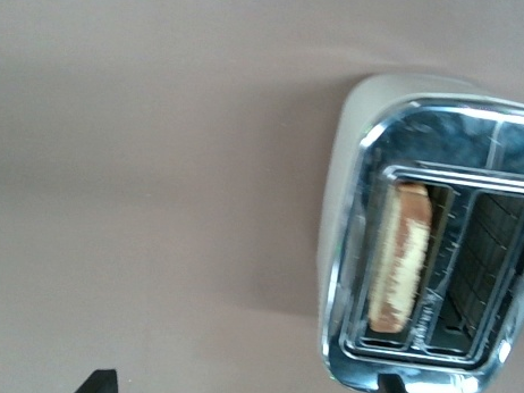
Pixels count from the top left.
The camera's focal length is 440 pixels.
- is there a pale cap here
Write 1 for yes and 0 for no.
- 0
